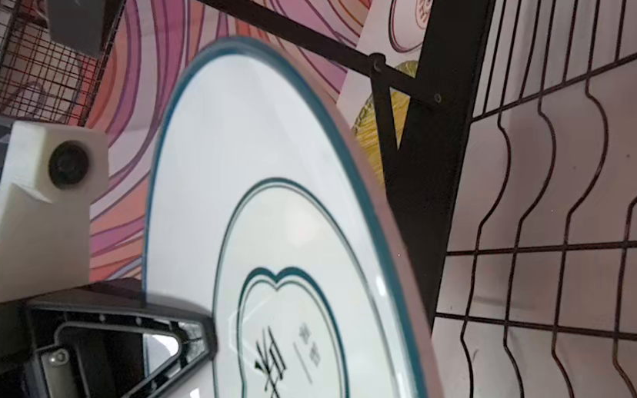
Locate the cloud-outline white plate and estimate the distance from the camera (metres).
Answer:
(291, 369), 0.161 metres

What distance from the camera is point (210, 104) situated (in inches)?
6.87

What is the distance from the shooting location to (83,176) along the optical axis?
277mm

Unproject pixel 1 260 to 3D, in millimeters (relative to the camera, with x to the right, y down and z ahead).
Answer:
(-127, 24, 255)

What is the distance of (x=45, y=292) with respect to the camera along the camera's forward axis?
26.4 centimetres

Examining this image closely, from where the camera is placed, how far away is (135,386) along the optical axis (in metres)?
0.233

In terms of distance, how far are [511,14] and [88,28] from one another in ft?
0.850

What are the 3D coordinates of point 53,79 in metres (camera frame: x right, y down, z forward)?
(-0.294, -0.130, 0.696)

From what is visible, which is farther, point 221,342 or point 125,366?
point 125,366

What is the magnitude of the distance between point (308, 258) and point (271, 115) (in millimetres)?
37

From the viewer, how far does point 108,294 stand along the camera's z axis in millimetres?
261

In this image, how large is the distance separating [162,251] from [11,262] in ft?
0.233

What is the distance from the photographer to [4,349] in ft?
0.792

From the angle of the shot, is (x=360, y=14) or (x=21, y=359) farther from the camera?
(x=360, y=14)

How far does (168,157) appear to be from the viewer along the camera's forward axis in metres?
0.210

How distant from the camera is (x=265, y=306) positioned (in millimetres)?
174

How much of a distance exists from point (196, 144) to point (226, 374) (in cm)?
8.2

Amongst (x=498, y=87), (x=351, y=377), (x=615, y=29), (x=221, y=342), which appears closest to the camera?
(x=351, y=377)
